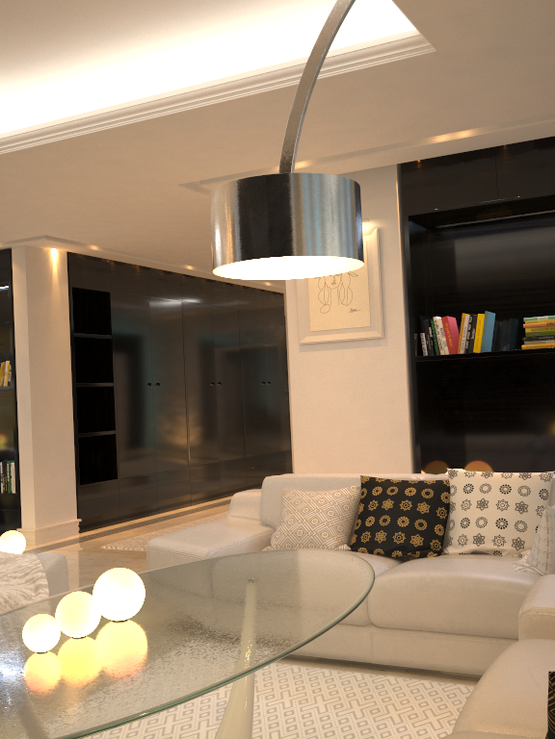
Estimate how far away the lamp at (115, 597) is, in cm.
238.3
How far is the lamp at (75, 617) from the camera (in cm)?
223.0
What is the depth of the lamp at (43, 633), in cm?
210.7
